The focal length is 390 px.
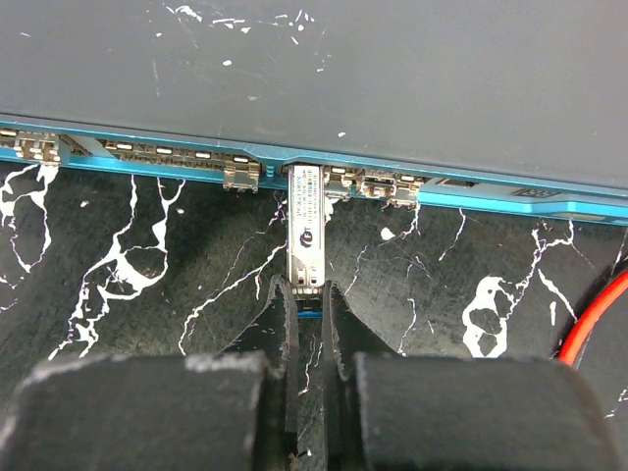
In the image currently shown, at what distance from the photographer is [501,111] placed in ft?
0.469

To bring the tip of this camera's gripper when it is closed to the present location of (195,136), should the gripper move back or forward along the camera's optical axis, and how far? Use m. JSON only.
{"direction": "back", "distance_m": 0.023}

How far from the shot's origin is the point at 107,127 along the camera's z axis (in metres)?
0.123

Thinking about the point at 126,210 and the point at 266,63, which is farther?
the point at 126,210

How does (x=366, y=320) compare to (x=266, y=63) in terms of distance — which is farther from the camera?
(x=366, y=320)

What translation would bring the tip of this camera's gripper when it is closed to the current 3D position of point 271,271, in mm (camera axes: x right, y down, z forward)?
(-18, -6, 18)

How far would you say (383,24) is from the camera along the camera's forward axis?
0.140 meters

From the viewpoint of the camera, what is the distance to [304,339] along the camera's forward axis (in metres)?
0.167

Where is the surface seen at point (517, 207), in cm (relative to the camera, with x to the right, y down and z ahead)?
(9.4, -1.5, 18.1)

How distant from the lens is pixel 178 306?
160mm

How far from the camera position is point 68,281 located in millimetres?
155

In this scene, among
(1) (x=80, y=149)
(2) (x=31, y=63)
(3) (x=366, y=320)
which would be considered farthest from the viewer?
(3) (x=366, y=320)

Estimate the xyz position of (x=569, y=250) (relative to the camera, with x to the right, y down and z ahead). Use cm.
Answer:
(12.5, 0.5, 18.9)

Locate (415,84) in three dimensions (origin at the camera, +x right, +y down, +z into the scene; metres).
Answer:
(0.036, -0.056, 0.139)

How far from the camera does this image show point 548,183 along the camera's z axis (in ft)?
0.470

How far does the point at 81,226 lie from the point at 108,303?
0.112ft

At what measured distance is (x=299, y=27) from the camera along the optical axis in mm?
135

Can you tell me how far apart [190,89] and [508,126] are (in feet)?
0.378

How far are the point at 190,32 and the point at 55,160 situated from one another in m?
0.065

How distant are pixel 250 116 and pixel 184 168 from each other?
0.046 metres

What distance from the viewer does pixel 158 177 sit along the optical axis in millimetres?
165

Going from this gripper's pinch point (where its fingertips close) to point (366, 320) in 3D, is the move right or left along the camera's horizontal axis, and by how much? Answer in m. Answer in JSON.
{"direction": "right", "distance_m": 0.023}

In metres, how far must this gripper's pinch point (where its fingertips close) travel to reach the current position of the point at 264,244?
0.034

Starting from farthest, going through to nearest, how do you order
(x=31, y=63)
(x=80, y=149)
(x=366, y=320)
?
(x=366, y=320) → (x=80, y=149) → (x=31, y=63)

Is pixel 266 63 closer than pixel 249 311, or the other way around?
pixel 266 63

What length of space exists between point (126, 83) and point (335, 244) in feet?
0.330

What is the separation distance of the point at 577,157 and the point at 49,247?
0.697 ft
